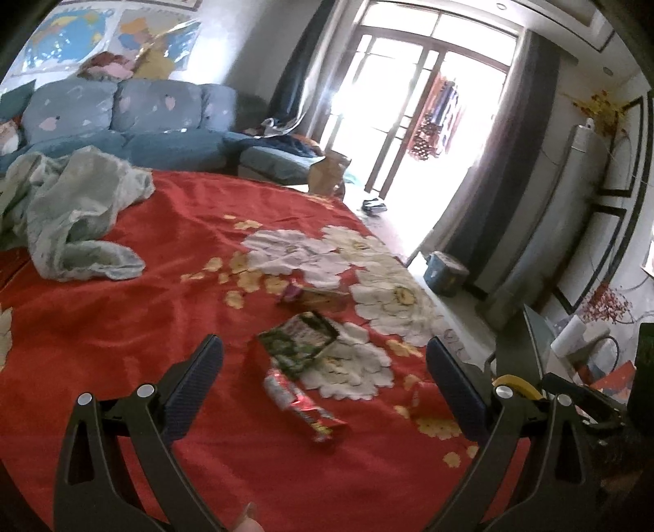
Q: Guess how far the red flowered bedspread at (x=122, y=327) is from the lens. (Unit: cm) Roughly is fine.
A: 16
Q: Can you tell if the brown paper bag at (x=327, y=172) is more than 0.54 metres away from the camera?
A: yes
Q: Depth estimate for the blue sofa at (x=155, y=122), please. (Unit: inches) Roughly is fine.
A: 63
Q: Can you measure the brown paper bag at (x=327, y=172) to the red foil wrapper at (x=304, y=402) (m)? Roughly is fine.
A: 0.95
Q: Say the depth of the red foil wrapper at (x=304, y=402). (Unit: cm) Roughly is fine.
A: 17
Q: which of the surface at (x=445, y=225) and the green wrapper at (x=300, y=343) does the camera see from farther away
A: surface at (x=445, y=225)
